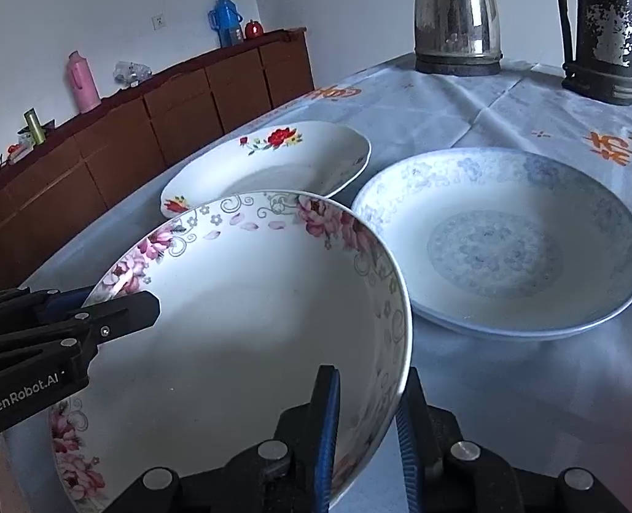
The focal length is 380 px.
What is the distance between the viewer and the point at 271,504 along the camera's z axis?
64 millimetres

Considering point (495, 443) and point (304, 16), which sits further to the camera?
point (304, 16)

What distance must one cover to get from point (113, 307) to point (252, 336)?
0.071 m

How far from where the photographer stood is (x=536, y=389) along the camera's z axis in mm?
139

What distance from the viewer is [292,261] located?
0.181 meters

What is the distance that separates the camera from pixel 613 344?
142 mm

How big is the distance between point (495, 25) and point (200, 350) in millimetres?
672

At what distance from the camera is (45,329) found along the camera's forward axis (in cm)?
12.5

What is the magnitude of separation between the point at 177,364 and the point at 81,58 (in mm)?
2104

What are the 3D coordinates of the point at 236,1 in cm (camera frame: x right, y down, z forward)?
(-62.3, -181.3, 220.6)

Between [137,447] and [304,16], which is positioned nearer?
[137,447]

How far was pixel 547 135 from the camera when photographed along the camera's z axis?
0.330 meters

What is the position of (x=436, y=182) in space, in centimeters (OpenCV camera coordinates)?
(8.4, -5.3, 25.6)

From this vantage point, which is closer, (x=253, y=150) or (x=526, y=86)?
(x=253, y=150)

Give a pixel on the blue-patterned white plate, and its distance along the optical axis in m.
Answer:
(500, 244), 0.210 m

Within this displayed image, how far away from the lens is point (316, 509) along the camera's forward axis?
63 millimetres

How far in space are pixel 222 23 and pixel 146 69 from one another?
2.038ft

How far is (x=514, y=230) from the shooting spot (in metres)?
0.217
